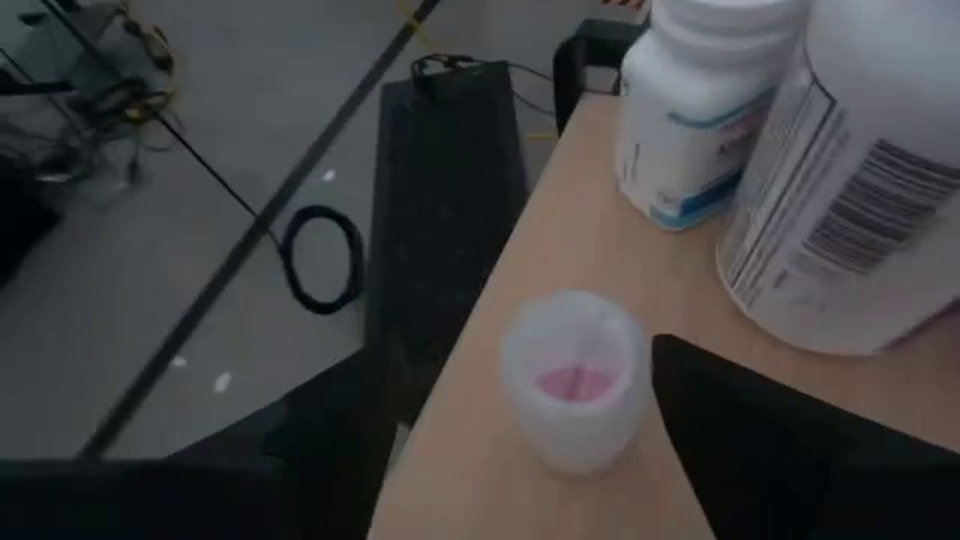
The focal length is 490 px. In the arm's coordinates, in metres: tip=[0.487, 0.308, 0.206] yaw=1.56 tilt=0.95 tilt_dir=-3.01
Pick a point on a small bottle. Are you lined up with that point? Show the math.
Small bottle: pixel (705, 65)
Spot straight below the gripper: (546, 417)
Gap right in the picture ≈ 0.052 m
Gap up in the picture ≈ 0.070 m
Picture right, in the arm's axes = (cos(yaw), sin(yaw)) = (cos(1.56), sin(1.56)) = (0.011, 1.000)
Picture up, in the arm's axes = (-sin(yaw), cos(yaw)) = (-1.000, 0.011)
Move = gap right × picture right + gap up × picture up = 0.052 × (0.011, 1.000) + 0.070 × (-1.000, 0.011) = (-0.069, 0.053) m
New position = tip + move = (0.487, 0.308) + (-0.069, 0.053) = (0.418, 0.361) m
Distance to move = √((-0.069)² + 0.053²) = 0.087 m
Lined up (within 0.02 m)? 0.087 ≥ 0.02, so no
